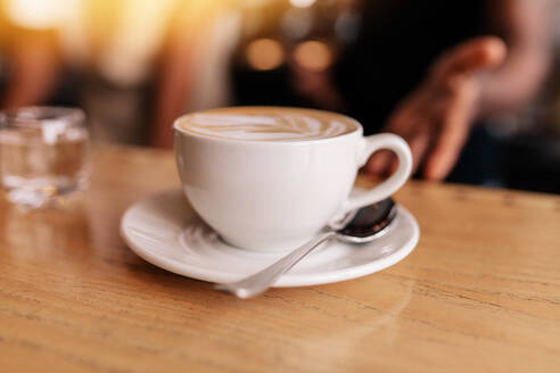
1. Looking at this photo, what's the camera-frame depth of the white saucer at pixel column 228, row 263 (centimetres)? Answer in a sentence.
In this image, the depth of the white saucer at pixel column 228, row 263 is roughly 38.1 cm.
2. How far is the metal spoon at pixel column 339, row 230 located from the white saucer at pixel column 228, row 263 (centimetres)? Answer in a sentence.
The Euclidean distance from the metal spoon at pixel column 339, row 230 to the white saucer at pixel column 228, row 263 measures 6.6 cm.
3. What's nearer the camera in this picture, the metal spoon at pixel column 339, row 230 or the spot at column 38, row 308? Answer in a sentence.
Of the spot at column 38, row 308 and the metal spoon at pixel column 339, row 230, the one nearer the lens is the spot at column 38, row 308.
